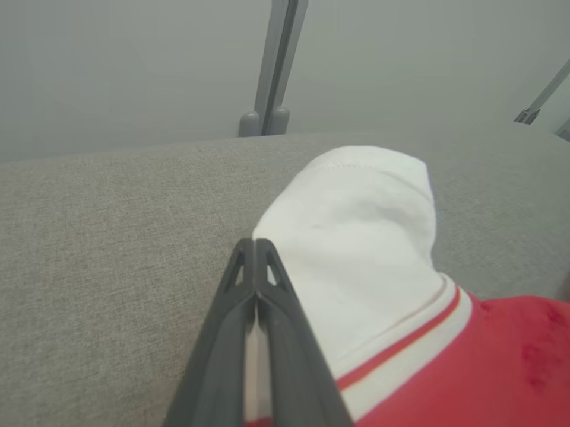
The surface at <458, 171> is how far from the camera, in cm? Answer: Approx. 30 cm.
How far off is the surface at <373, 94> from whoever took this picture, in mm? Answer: Approx. 692 mm.
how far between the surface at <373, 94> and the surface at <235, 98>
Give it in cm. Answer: Approx. 34 cm.
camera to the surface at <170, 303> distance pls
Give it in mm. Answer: Approx. 133 mm.
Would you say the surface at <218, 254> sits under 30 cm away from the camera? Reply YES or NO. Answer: YES.
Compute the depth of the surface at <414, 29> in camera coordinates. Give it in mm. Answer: Approx. 612 mm.
